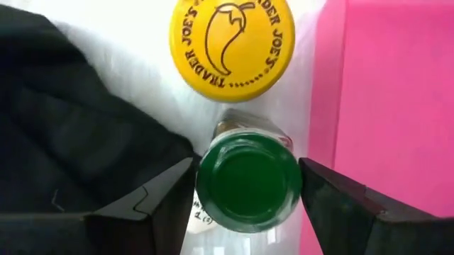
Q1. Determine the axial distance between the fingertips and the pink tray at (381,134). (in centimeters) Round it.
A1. about 10 cm

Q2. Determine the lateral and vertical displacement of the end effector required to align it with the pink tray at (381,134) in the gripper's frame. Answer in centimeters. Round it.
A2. right 13 cm, then down 2 cm

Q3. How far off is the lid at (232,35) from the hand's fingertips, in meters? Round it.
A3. about 0.06 m

